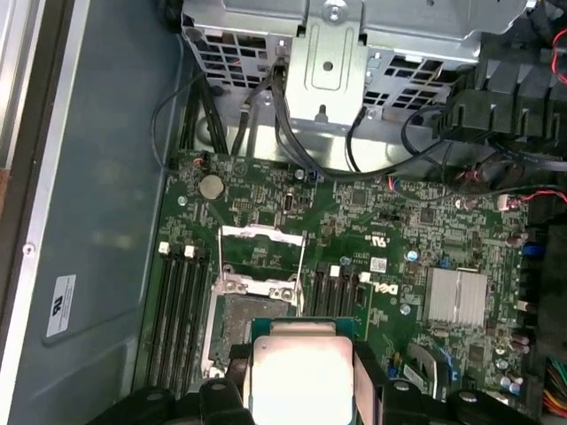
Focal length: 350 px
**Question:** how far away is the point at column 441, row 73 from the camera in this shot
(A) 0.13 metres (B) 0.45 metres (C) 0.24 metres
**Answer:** C

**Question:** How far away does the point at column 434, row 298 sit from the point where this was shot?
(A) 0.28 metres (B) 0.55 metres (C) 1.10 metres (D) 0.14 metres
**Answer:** A

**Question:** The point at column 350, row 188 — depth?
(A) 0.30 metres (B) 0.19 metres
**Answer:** A

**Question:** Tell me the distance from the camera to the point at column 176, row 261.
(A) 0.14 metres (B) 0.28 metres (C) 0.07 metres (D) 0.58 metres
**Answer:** B

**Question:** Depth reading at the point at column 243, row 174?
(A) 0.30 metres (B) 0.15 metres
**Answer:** A

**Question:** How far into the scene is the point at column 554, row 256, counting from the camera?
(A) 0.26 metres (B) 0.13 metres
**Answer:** A

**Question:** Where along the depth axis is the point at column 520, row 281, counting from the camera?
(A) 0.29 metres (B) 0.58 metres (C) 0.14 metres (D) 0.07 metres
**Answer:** A

